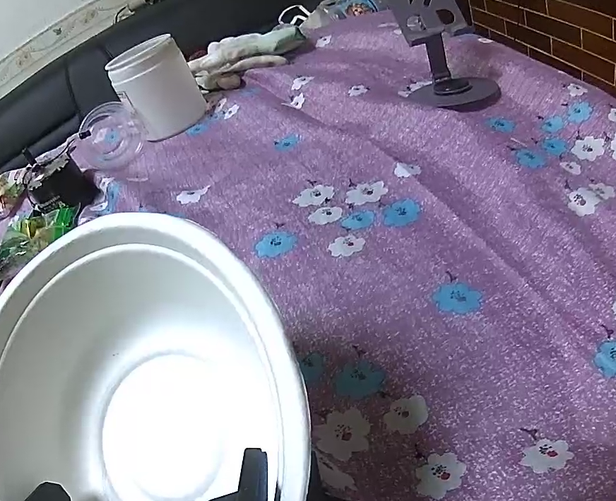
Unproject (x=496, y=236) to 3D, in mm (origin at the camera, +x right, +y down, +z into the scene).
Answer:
(105, -12, 229)

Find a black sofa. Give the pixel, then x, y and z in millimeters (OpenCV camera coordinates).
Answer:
[57,75], at (-824, -657, 1242)

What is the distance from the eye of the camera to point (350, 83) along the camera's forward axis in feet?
1.322

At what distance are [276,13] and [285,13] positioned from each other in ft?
0.136

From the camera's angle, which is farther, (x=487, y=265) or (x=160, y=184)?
(x=160, y=184)

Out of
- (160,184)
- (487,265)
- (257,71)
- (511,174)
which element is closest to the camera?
(487,265)

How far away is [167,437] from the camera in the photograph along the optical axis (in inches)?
6.25

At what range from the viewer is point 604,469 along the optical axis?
120mm

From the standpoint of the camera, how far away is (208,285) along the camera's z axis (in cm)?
13.8

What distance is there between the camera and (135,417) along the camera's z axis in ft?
0.542

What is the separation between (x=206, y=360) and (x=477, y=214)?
17.4cm

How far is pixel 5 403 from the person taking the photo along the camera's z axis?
145 millimetres

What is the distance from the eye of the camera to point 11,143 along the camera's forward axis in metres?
1.248

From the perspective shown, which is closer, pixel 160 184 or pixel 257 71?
pixel 160 184

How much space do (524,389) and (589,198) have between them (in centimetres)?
12.5

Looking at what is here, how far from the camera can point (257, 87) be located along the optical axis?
1.614 ft

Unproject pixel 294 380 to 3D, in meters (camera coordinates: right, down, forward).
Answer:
(-0.003, 0.031, 0.100)

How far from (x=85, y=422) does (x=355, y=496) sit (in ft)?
0.401
